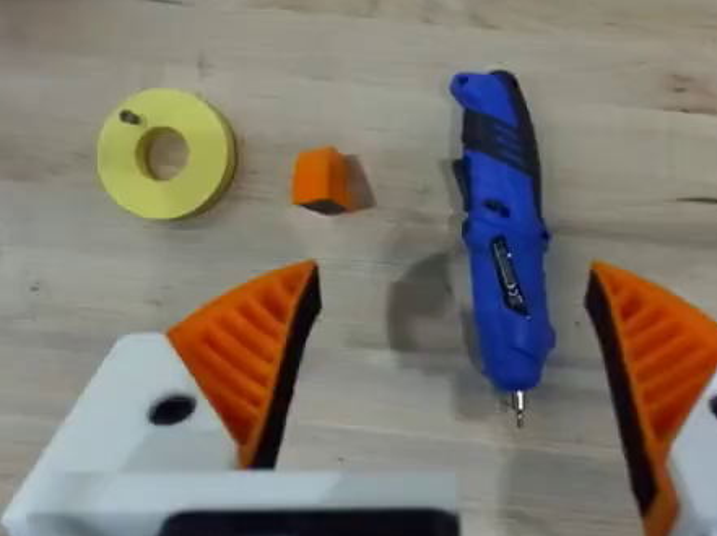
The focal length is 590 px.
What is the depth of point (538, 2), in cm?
41.5
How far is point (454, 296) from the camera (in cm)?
41.1
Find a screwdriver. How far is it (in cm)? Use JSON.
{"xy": [498, 234], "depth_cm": 37.1}
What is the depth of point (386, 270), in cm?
41.3
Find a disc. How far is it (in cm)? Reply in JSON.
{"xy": [163, 153], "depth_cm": 41.6}
